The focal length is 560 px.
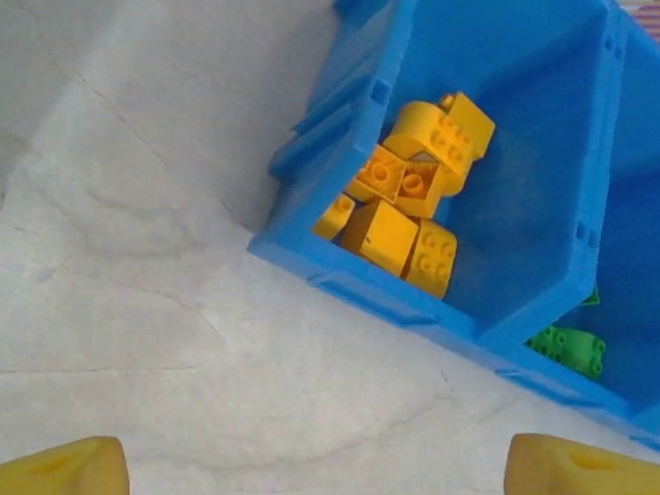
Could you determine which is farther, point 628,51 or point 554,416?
point 554,416

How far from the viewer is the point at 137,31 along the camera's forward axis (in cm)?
31.5

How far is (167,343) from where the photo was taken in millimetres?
292

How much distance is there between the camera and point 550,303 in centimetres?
30.8

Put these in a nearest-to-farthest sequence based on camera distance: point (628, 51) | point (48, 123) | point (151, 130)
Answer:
point (48, 123)
point (151, 130)
point (628, 51)

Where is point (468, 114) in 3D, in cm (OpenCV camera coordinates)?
(9.7, -9.3, 39.3)

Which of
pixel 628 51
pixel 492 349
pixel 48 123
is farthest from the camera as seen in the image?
pixel 628 51

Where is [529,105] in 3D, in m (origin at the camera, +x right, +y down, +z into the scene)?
(0.137, -0.098, 0.387)

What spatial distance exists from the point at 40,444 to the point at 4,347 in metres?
0.049

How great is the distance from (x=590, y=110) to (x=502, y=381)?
0.198 metres

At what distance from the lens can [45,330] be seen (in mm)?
263

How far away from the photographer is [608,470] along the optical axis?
7.6cm

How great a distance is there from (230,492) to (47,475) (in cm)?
24.5

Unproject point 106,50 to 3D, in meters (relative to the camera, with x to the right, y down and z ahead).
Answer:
(-0.124, -0.110, 0.304)

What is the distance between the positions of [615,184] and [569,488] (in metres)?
0.480

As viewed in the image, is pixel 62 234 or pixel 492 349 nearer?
pixel 62 234

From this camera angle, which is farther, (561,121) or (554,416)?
(554,416)

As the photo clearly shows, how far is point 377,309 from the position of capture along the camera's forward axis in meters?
0.330

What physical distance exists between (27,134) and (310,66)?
184 millimetres

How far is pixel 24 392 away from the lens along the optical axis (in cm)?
25.4

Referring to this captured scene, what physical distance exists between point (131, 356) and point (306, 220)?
115mm

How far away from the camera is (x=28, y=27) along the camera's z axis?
284 mm

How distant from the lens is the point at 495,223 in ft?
1.195
